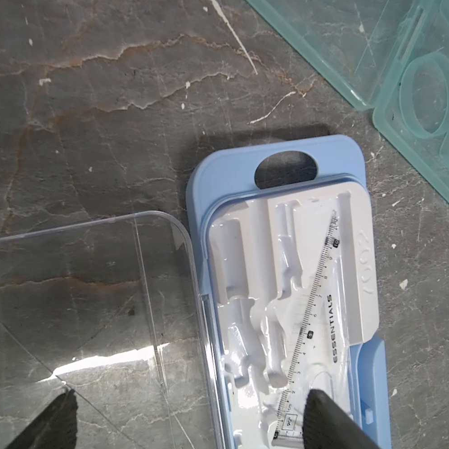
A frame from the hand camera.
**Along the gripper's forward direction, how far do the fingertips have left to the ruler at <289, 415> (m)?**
About 0.044 meters

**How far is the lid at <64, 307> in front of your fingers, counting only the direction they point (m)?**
About 0.045 meters

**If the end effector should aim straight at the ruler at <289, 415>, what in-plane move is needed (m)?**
0.053 meters to the right, then 0.063 meters down

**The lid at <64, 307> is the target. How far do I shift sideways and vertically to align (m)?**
0.056 meters to the left, then 0.004 meters up

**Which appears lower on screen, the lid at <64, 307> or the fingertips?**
The fingertips

